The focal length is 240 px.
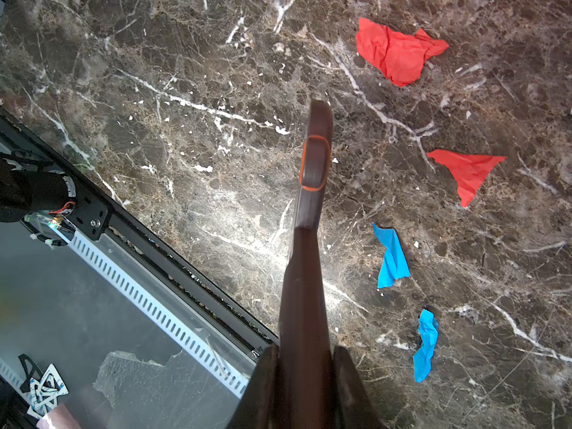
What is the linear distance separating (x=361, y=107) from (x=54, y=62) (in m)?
0.53

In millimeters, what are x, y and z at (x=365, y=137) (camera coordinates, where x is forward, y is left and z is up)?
(312, -105, 94)

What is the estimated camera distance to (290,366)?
7.9 centimetres

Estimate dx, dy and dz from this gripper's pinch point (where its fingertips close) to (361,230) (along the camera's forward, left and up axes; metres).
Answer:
(0.230, -0.099, 0.032)

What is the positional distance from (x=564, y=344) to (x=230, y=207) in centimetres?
46.3

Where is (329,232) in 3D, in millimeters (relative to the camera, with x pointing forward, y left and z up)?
(336, -62, -25)

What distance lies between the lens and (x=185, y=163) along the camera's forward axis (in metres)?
0.40

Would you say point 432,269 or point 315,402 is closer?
point 315,402

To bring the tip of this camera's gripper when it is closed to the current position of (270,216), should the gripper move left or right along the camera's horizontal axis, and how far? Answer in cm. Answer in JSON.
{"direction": "left", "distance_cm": 2.7}

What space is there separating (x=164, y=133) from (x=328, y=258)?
12.40 inches

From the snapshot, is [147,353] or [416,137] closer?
[416,137]

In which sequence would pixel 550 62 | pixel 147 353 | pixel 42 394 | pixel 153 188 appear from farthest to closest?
pixel 42 394
pixel 147 353
pixel 153 188
pixel 550 62

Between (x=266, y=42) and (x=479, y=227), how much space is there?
36.1 cm

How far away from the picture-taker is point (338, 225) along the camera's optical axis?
1.086 feet

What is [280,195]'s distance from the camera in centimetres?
35.3

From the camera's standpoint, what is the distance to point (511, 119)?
263 millimetres

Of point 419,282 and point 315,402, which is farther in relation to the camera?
point 419,282

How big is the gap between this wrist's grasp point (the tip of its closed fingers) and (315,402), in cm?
2.2

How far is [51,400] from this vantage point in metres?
0.53

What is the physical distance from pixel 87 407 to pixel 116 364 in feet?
0.43

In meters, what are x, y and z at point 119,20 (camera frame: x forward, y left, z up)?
(0.409, 0.259, 0.284)

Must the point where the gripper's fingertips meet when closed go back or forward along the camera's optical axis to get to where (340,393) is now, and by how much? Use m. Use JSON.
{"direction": "back", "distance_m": 0.024}

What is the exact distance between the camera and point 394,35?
0.916ft

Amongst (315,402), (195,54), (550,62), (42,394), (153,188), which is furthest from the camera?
(42,394)

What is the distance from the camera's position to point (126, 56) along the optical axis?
0.41 meters

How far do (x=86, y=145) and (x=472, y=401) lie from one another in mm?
705

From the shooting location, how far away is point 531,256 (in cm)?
26.6
